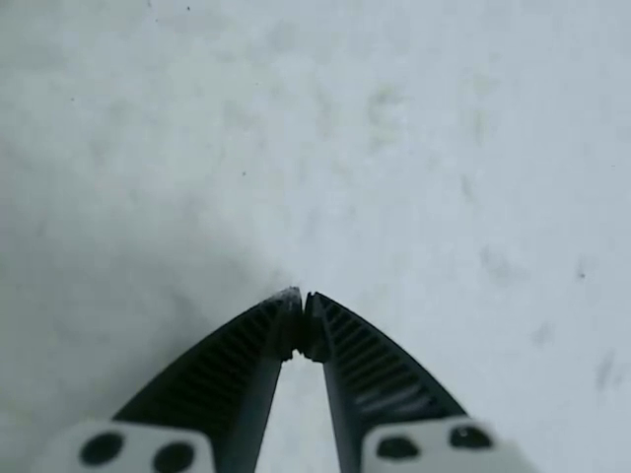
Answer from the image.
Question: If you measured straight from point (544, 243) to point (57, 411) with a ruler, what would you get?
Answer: ~18.2 cm.

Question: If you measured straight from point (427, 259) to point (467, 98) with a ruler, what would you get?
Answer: ~7.0 cm.

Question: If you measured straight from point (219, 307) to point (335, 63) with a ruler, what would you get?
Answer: ~9.6 cm.

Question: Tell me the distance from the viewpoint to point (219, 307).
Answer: ~13.8 cm.

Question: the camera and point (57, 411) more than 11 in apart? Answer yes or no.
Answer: No.

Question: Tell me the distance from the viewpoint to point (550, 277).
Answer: ~18.5 cm.

